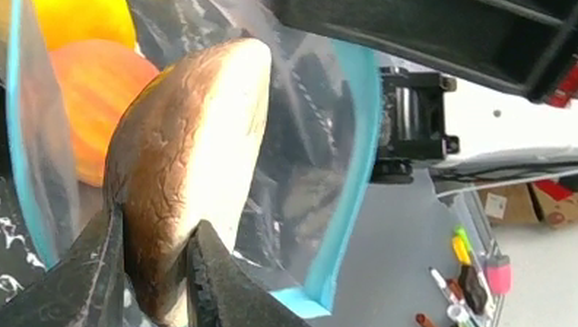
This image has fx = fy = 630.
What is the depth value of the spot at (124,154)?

13.8 cm

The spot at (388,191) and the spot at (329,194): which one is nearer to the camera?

The spot at (329,194)

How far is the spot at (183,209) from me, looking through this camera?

12.7 cm

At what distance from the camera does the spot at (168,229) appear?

12.7 cm

